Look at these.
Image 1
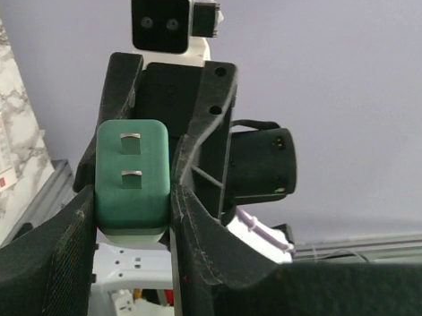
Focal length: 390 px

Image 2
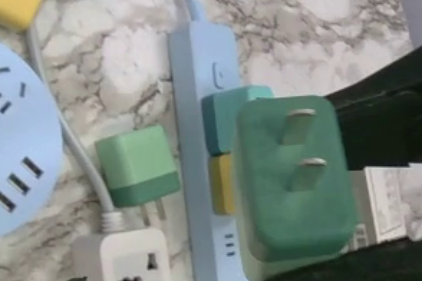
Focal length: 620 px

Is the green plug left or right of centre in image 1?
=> left
